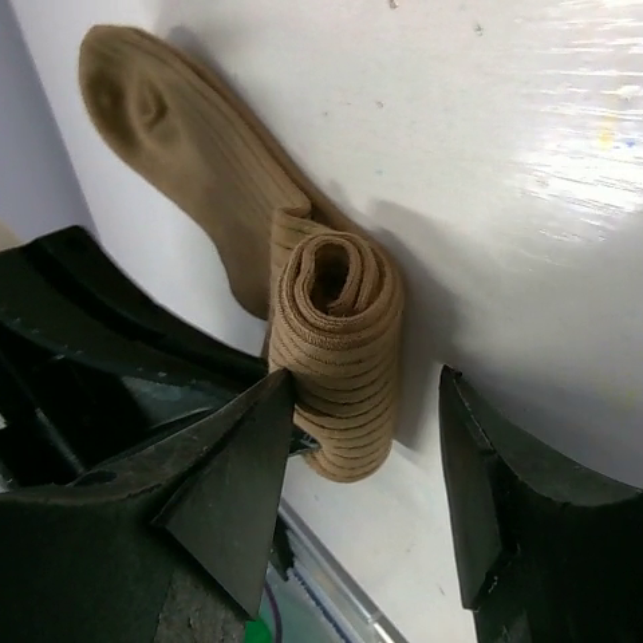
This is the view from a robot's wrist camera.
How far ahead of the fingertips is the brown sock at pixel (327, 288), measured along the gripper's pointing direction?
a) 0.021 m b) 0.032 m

a) 0.021 m

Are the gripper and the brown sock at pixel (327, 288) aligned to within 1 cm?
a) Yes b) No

b) No

